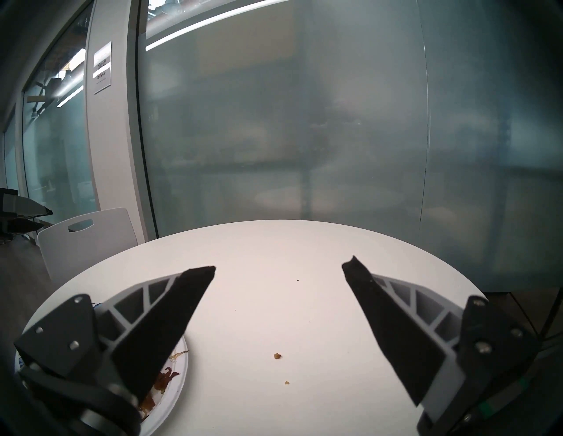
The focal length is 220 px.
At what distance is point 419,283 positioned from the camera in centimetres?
38.9

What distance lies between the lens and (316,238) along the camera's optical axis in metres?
0.640

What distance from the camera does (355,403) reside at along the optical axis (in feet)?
0.625

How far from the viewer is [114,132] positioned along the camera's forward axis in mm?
1078

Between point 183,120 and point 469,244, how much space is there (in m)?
1.315

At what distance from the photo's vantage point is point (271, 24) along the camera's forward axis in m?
0.726

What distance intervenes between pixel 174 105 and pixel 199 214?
55.2 cm

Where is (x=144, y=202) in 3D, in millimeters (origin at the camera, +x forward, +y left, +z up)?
(1163, 765, 60)

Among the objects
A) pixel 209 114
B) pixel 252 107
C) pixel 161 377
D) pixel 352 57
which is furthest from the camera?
pixel 209 114

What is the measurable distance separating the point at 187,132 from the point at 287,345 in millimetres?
1016

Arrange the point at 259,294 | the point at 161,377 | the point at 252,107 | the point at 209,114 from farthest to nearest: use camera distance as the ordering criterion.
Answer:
the point at 209,114
the point at 252,107
the point at 259,294
the point at 161,377

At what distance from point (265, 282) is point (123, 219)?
95.3cm

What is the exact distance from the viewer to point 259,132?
867 millimetres

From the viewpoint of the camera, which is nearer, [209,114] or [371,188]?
[371,188]

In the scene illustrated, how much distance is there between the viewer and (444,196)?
26.76 inches

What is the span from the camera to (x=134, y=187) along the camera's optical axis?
1126 millimetres

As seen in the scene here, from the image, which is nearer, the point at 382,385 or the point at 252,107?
the point at 382,385

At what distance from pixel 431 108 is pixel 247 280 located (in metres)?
0.765

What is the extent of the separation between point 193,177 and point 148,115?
0.431m

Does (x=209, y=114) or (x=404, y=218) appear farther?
(x=209, y=114)

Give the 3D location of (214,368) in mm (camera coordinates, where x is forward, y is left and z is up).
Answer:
(245, 80, -195)

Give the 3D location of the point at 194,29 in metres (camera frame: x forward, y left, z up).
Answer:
(0.832, 0.382, 0.837)

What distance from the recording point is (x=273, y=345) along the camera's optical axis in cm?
27.9
